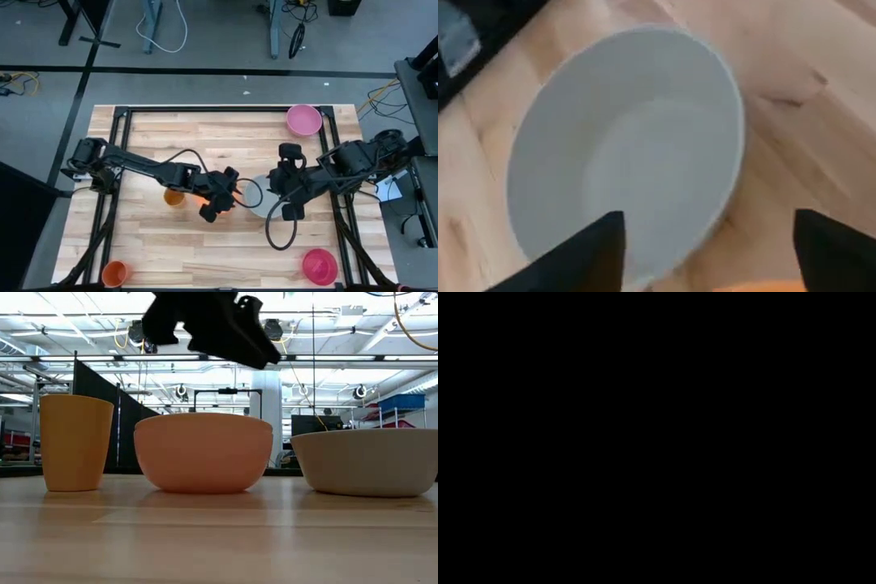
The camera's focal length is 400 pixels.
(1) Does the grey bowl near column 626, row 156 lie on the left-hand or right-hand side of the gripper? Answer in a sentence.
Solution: In the photo, the grey bowl near column 626, row 156 is found to the left of the gripper.
